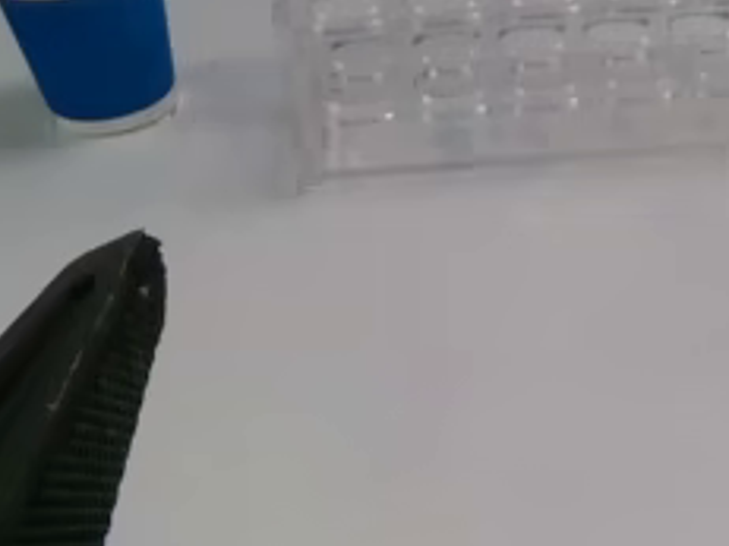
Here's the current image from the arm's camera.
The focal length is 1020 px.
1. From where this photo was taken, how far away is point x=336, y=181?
approx. 42.5 cm
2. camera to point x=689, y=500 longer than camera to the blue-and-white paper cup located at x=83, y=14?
no
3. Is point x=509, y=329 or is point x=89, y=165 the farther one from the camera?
point x=89, y=165
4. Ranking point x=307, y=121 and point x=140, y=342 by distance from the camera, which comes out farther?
point x=307, y=121
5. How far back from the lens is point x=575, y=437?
approx. 29.8 cm
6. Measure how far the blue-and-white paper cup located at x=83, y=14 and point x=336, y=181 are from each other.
approx. 12.5 cm
